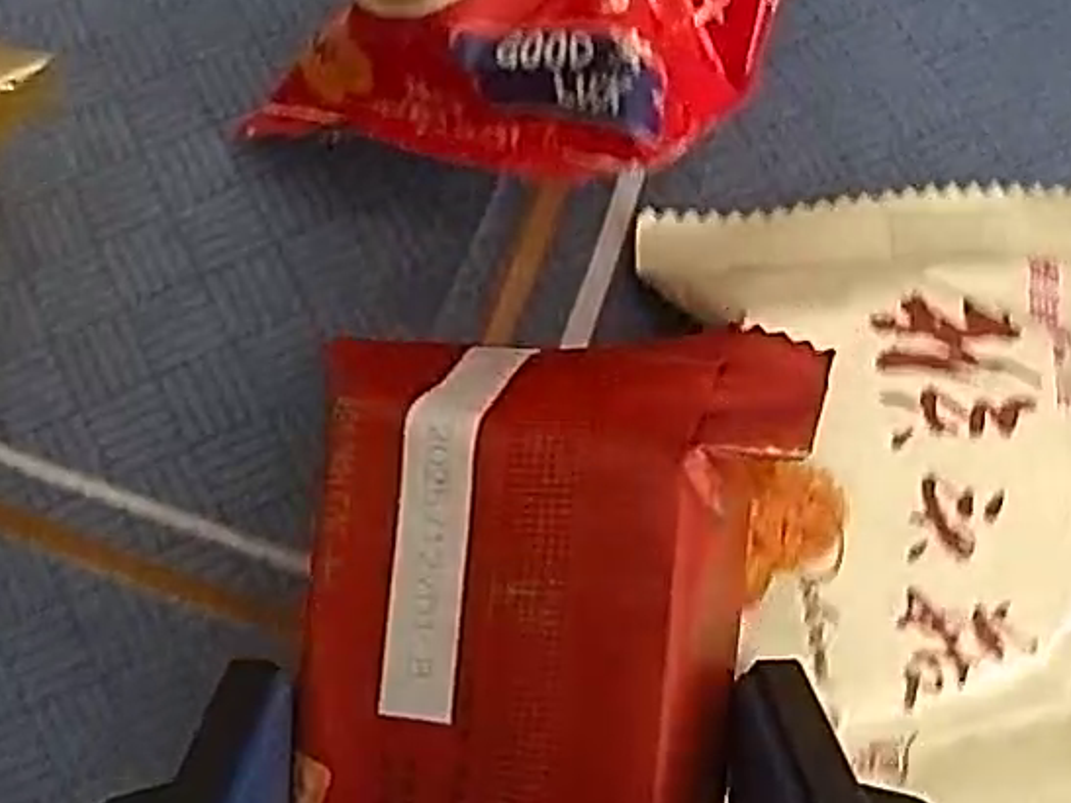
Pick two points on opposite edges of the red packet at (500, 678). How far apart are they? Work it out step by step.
True span: about 4.0 cm
Edge pixels: (304, 660), (725, 700)
Apparent span = sqrt((725 - 304)^2 + (700 - 660)^2) = 423 px
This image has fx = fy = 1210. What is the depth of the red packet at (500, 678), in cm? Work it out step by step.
Distance = focal length * true span / apparent span = 1210 * 4.0 / 423 = 11.4 cm
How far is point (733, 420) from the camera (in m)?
0.11
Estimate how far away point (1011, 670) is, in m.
0.13
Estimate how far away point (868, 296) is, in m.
0.14
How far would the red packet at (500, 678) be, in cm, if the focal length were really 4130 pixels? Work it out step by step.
Distance = focal length * true span / apparent span = 4130 * 4.0 / 423 = 39.1 cm
